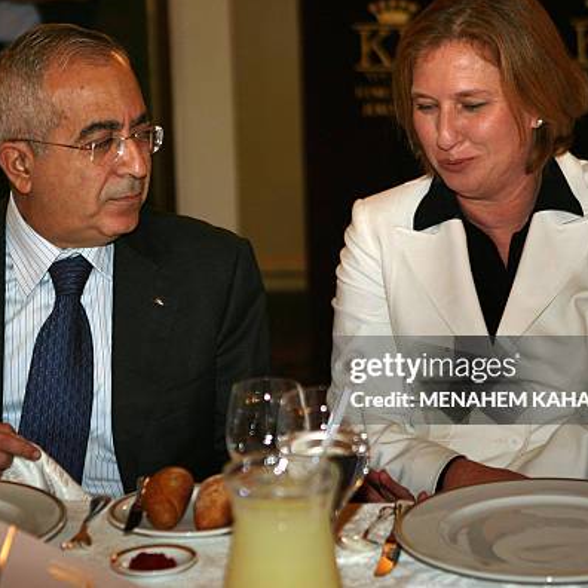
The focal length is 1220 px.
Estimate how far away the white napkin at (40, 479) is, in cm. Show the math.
Endpoints: (6, 468), (91, 496)
Real span ~ 11.6 cm
Span in pixels = sqrt((91 - 6)**2 + (496 - 468)**2) = 89 px
Depth = focal length * real span / span in pixels = 1220 * 11.6 / 89 = 159.0 cm
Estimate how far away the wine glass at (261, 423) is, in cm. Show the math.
Endpoints: (268, 376), (237, 460)
Real span ~ 9.5 cm
Span in pixels = sqrt((268 - 237)**2 + (460 - 376)**2) = 90 px
Depth = focal length * real span / span in pixels = 1220 * 9.5 / 90 = 128.8 cm
